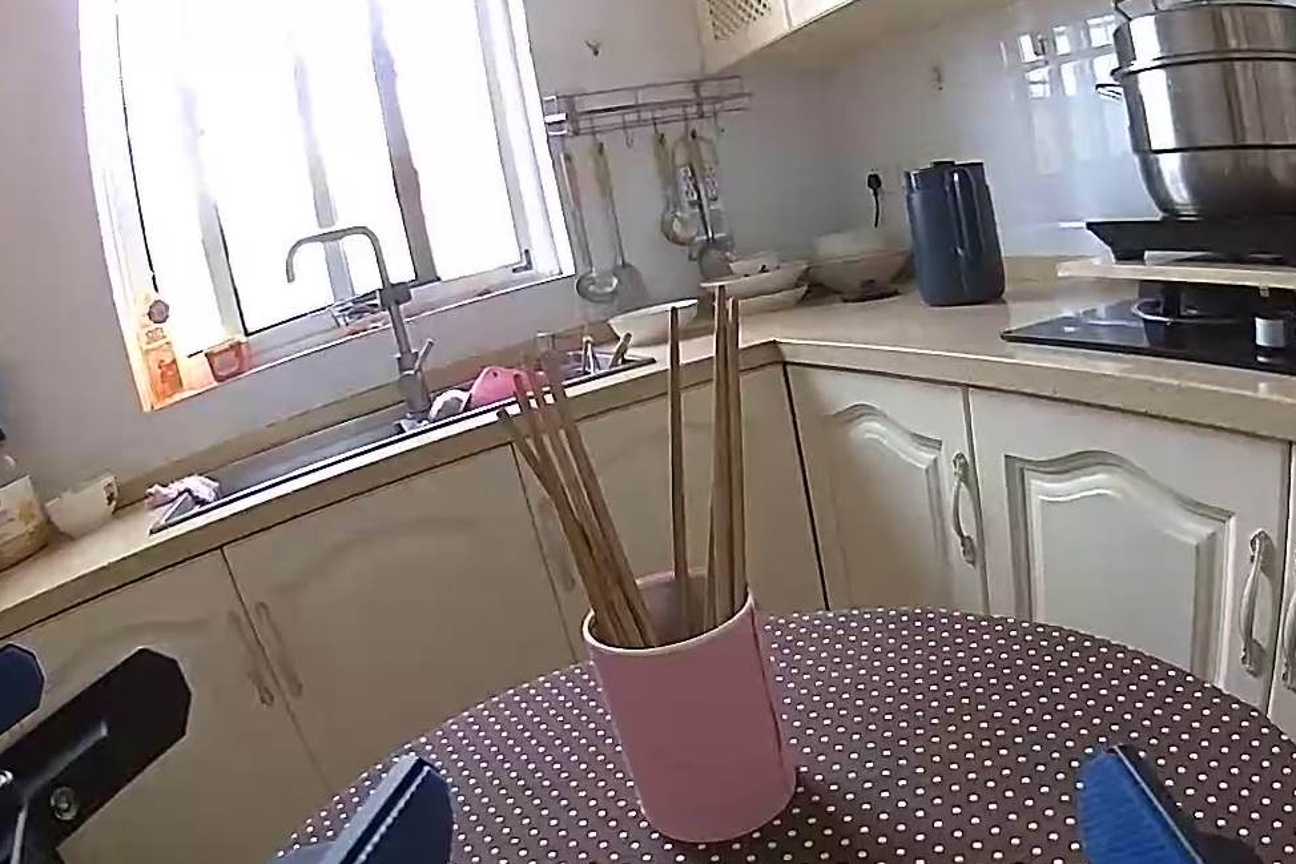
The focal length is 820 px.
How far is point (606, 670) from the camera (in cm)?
36.2
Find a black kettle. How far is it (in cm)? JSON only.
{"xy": [949, 193], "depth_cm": 119.6}
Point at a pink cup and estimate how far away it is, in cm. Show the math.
Position in the image: (697, 722)
Edges: (618, 739), (775, 698)
Apparent size = √((775 − 618)² + (739 − 698)²) = 162 px
Actual size ≈ 7.7 cm
Distance = focal length × actual size ÷ apparent size = 820 × 7.7 ÷ 162 = 39.0 cm
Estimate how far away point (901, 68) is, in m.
1.565
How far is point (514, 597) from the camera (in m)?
1.137
